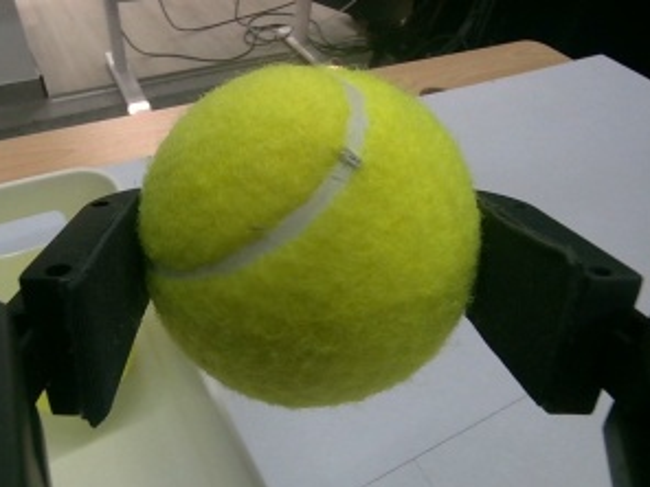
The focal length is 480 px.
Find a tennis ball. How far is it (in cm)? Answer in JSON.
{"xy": [308, 213], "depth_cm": 7.7}
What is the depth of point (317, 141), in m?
0.08
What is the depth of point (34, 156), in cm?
42.6
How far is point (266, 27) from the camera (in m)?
2.16
